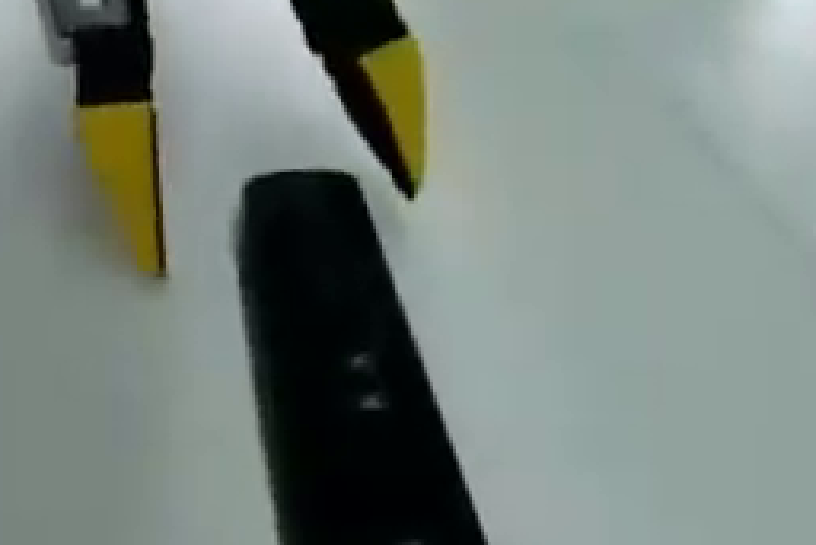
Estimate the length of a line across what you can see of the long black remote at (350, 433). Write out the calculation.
Actual size ≈ 4.0 cm
Edges: (269, 456), (438, 410)
Size in the image = √((438 − 269)² + (456 − 410)²) = 175 px
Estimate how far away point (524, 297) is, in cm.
19.8
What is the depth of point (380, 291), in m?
0.177
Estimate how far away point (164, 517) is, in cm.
13.5
